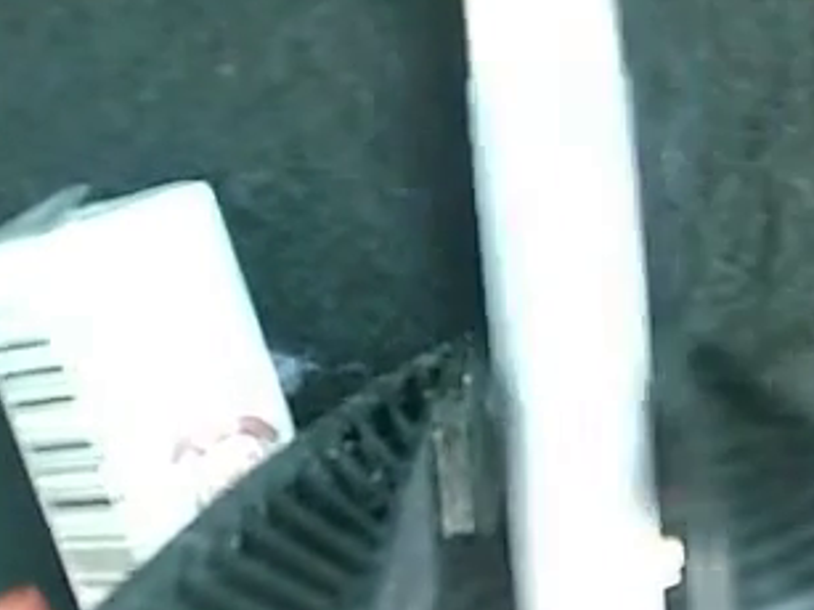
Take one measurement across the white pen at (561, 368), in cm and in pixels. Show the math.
True size ≈ 1.7 cm
Edges: (497, 375), (650, 360)
Size in pixels = √((650 − 497)² + (375 − 360)²) = 154 px
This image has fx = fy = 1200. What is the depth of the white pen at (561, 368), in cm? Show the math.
Depth = focal length × true size / size in pixels = 1200 × 1.7 / 154 = 13.2 cm
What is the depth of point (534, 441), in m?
0.131
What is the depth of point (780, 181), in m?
0.148
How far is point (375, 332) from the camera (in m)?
0.155
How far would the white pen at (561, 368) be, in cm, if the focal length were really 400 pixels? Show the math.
Depth = focal length × true size / size in pixels = 400 × 1.7 / 154 = 4.4 cm
